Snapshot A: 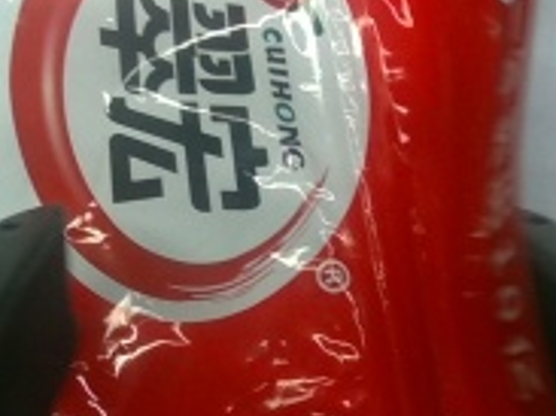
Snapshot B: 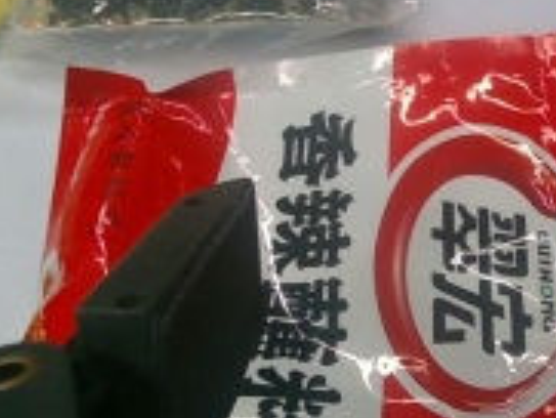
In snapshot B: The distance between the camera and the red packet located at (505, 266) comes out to 7 inches.
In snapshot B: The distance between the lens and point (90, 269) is 8 inches.
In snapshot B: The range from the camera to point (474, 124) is 8 inches.
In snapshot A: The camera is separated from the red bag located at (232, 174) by 4 inches.
